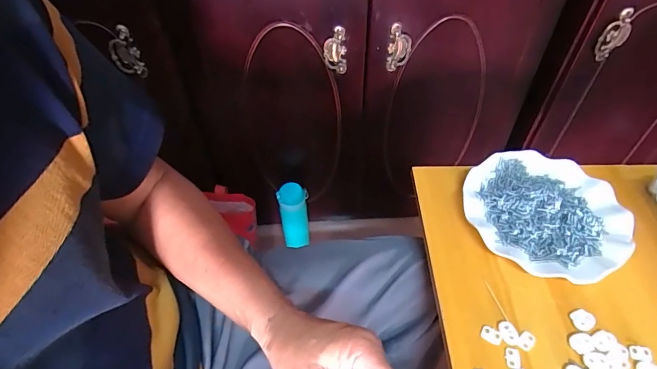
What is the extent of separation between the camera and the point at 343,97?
77.8 centimetres

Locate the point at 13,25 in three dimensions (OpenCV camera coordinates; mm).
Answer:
(-178, -90, 222)

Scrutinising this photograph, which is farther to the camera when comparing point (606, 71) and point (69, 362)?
point (606, 71)

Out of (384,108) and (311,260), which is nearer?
(311,260)

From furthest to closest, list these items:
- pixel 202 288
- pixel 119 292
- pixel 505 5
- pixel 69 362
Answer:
1. pixel 505 5
2. pixel 202 288
3. pixel 119 292
4. pixel 69 362

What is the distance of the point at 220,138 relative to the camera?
2.660 feet

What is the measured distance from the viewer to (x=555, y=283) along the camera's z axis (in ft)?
1.40

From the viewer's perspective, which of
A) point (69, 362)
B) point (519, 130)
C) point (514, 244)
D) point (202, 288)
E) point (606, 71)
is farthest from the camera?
point (519, 130)

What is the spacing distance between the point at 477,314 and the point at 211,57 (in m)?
0.58

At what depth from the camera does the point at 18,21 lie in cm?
22.4

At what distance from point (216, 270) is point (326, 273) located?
181 mm

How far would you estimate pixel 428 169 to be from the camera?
543 mm

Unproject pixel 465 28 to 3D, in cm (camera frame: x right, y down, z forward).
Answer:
(23.8, -27.0, 67.9)

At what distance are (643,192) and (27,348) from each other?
0.66 metres

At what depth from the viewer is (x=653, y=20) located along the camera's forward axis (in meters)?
0.64

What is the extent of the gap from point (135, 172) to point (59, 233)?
0.380 feet

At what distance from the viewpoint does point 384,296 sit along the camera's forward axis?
49.3 centimetres

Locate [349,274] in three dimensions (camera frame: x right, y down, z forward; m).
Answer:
(0.027, 0.115, 0.499)

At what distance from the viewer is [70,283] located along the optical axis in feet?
0.84

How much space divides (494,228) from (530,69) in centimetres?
44.0

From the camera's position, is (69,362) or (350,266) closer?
(69,362)

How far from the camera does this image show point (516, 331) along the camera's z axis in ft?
1.27

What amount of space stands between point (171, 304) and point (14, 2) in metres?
0.30
